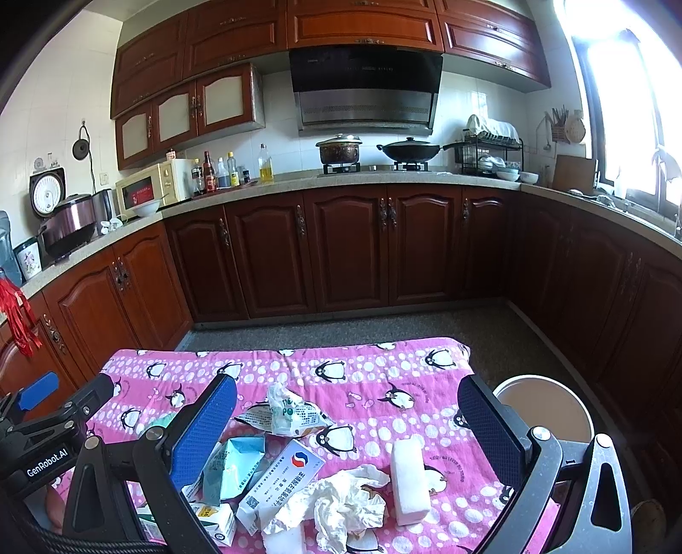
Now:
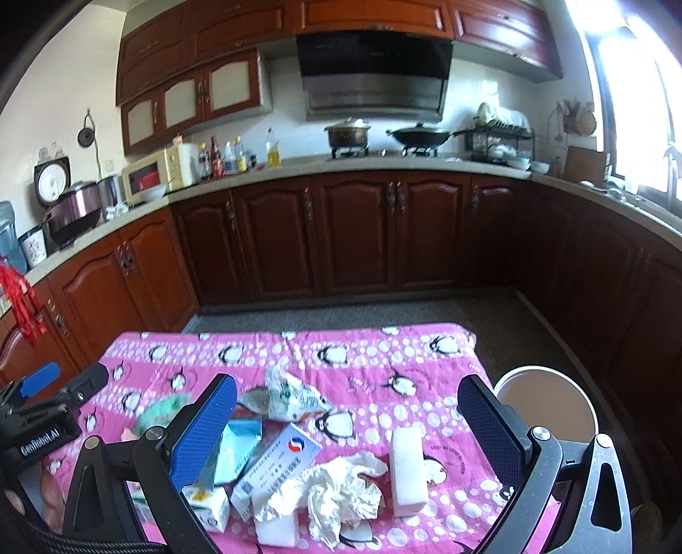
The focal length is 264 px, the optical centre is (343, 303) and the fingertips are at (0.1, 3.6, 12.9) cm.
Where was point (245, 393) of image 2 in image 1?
[246, 410]
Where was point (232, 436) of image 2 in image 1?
[235, 452]
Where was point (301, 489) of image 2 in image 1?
[307, 502]
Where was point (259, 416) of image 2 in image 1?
[261, 432]
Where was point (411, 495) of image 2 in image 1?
[413, 504]
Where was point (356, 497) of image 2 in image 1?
[361, 507]
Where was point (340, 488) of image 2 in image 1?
[345, 500]
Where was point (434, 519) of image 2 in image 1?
[437, 526]
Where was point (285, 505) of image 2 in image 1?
[292, 517]
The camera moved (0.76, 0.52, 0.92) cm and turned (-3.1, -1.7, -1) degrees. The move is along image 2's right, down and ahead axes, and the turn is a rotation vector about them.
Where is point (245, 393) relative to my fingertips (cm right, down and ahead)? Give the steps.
In image 1: (246, 410)
Lens distortion: too large to triangulate
Estimated depth ≈ 31.0 cm
Right of the camera ≈ -12.6 cm
Down from the camera ≈ 11.7 cm
Offset = (right, down, depth) − fingertips = (-12.6, 11.7, 31.0) − (0.1, 3.6, 12.9) = (-12.7, 8.1, 18.1) cm
Would closing now pinch that exact spot? no
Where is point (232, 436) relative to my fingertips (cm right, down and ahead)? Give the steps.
In image 1: (235, 452)
Lens distortion: too large to triangulate
Estimated depth ≈ 25.8 cm
Right of the camera ≈ -12.9 cm
Down from the camera ≈ 15.4 cm
Offset = (right, down, depth) − fingertips = (-12.9, 15.4, 25.8) − (0.1, 3.6, 12.9) = (-13.0, 11.8, 12.9) cm
Would closing now pinch that exact spot? no
